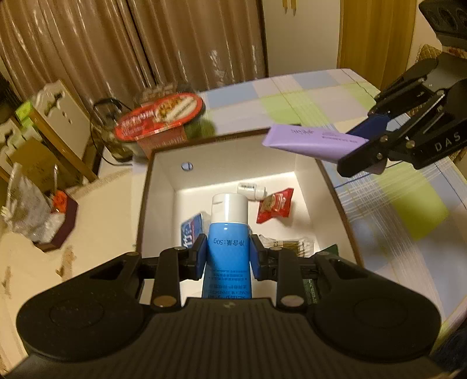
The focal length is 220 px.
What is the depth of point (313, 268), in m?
0.086
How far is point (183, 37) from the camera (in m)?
1.202
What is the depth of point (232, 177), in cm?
41.1
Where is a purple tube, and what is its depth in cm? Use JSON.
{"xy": [321, 144], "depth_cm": 16.3}
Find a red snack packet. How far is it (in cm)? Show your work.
Location: (276, 204)
Opposite edges: (272, 194), (277, 216)
Apparent span = sqrt((277 - 272)^2 + (216 - 194)^2) = 23 px
True span ≈ 3.8 cm
Distance from the camera = focal length * true span / apparent span = 220 * 3.8 / 23 = 36.3 cm
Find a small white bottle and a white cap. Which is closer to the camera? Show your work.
Small white bottle: pixel (253, 192), depth ≈ 37.1 cm
White cap: pixel (229, 207), depth ≈ 14.9 cm
Compare the depths: 14.9 < 37.1
Answer: white cap
